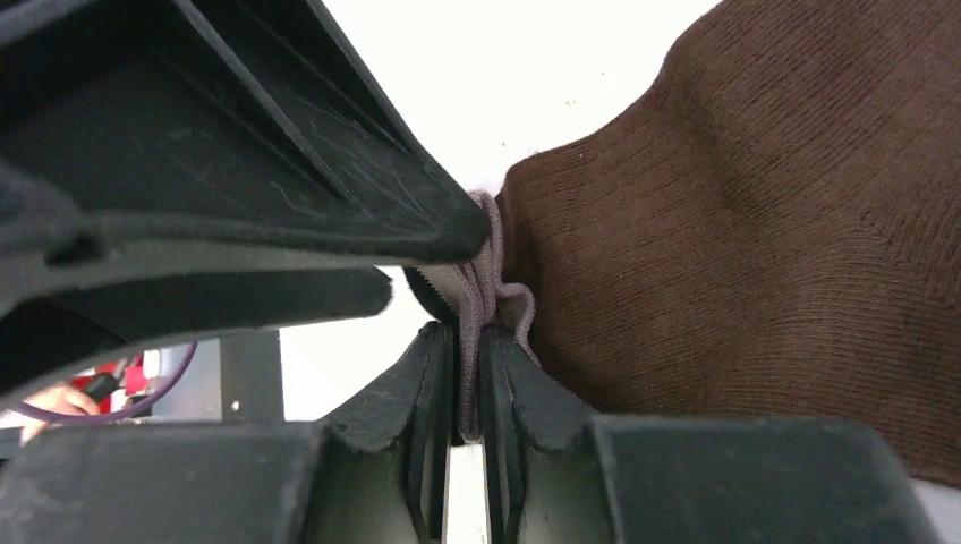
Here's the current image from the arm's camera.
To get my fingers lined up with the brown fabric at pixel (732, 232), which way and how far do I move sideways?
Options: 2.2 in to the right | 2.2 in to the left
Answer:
2.2 in to the right
